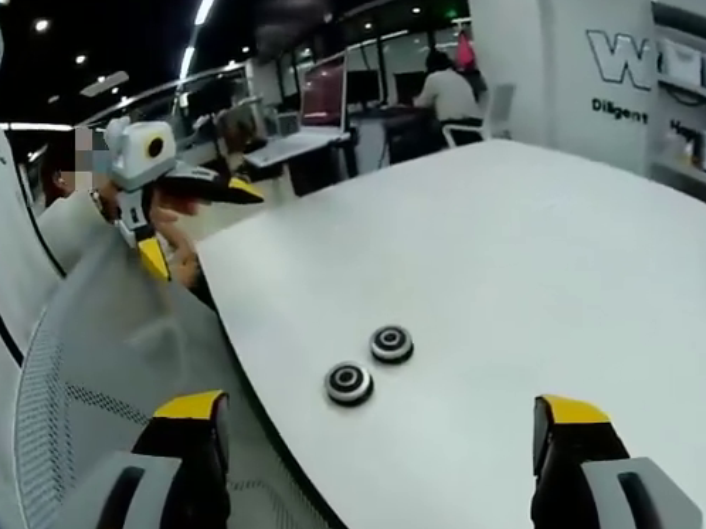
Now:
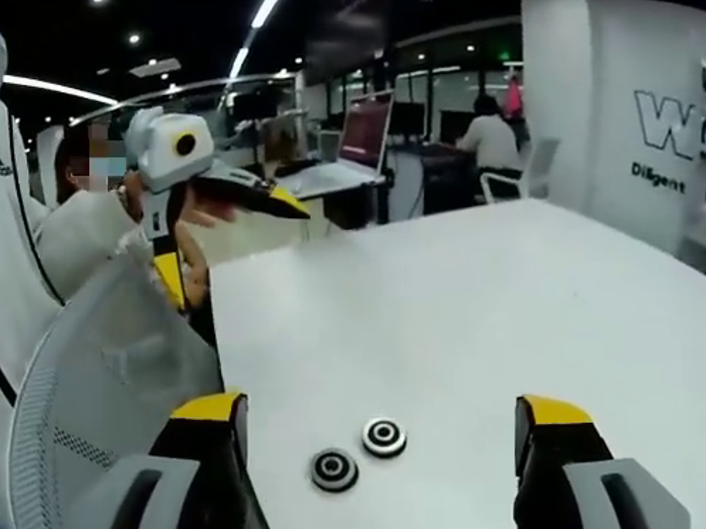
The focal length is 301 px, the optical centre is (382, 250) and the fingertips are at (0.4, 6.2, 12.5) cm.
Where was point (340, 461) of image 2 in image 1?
[354, 372]
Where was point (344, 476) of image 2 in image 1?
[359, 386]
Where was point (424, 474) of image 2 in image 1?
[436, 386]
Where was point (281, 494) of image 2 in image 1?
[299, 418]
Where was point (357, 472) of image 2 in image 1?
[372, 381]
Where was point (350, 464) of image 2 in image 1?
[364, 373]
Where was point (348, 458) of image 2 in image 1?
[361, 368]
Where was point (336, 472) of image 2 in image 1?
[351, 383]
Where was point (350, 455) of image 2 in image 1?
[362, 365]
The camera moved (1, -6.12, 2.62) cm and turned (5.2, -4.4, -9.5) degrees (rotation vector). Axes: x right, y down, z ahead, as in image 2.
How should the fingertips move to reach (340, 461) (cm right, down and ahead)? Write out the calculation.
Match in image 1: (354, 372)
Lens distortion: too large to triangulate
Estimated depth ≈ 22.1 cm
Right of the camera ≈ -3.7 cm
Down from the camera ≈ 19.1 cm
From the fingertips = (right, down, depth) − fingertips = (-3.7, 19.1, 22.1) − (0.4, 6.2, 12.5) = (-4.1, 12.9, 9.6) cm
Would the fingertips close on that exact spot? no
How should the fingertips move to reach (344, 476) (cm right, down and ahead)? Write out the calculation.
Match in image 1: (359, 386)
Lens distortion: too large to triangulate
Estimated depth ≈ 20.8 cm
Right of the camera ≈ -3.4 cm
Down from the camera ≈ 19.9 cm
From the fingertips = (right, down, depth) − fingertips = (-3.4, 19.9, 20.8) − (0.4, 6.2, 12.5) = (-3.8, 13.7, 8.3) cm
Would the fingertips close on that exact spot? no
